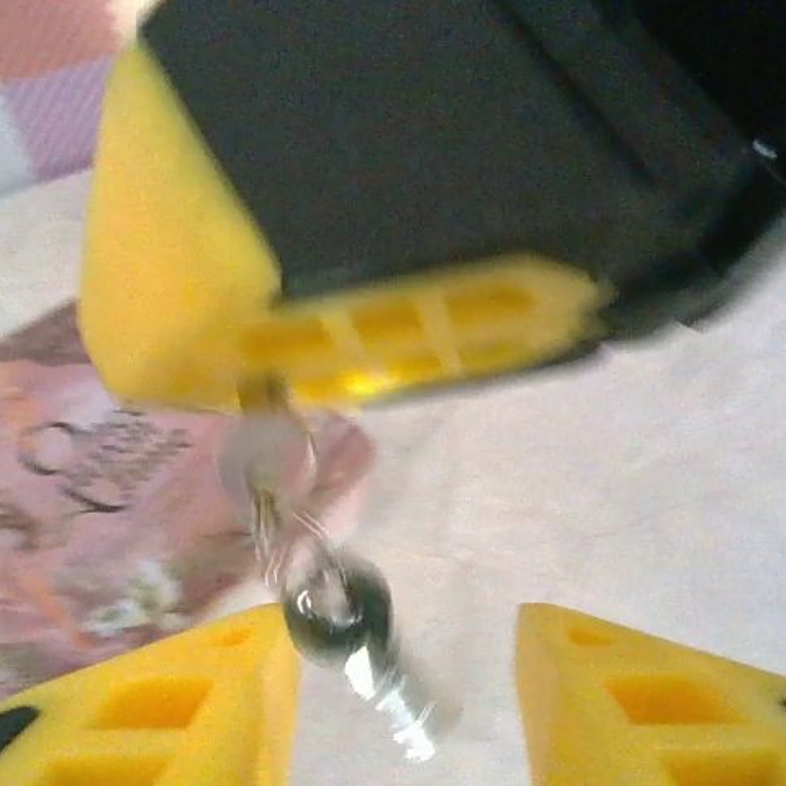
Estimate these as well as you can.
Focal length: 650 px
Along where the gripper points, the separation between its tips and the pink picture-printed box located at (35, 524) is 152mm.
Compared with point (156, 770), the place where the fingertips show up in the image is higher.
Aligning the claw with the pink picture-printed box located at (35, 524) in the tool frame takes 156mm left and 96mm down.
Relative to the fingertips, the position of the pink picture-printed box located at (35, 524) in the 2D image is higher.
